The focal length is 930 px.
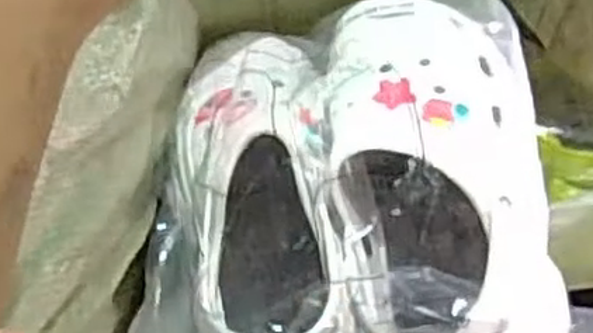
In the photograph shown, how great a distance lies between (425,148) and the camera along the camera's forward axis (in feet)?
1.656

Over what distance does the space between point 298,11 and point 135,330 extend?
0.258m

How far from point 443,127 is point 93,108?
19.0 centimetres

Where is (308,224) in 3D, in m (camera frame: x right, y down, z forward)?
(0.006, 0.032, 0.516)

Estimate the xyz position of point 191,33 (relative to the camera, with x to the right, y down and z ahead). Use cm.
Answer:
(-6.8, -8.6, 59.5)

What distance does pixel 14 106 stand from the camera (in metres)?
0.583

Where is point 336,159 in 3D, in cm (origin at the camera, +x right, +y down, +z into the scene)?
(2.2, -0.4, 51.8)

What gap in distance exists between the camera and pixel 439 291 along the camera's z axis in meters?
0.480

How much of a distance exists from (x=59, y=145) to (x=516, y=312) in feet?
0.830

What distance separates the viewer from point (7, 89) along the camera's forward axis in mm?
588

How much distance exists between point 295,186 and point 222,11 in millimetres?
159

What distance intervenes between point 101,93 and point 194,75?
0.108 m

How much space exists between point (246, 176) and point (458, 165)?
0.115 meters

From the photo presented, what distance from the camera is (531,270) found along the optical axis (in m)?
0.511

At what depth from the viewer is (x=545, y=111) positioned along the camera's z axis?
2.127 ft

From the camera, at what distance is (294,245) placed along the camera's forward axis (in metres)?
0.509

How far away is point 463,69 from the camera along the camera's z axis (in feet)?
1.808

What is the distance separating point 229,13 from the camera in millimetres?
619
